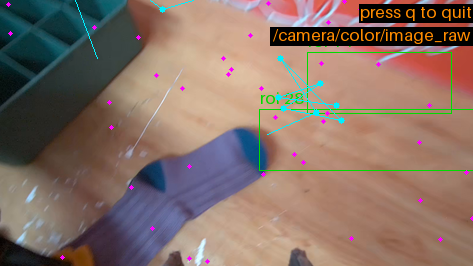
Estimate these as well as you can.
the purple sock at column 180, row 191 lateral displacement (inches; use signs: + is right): -3
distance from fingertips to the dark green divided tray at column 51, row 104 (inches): 14
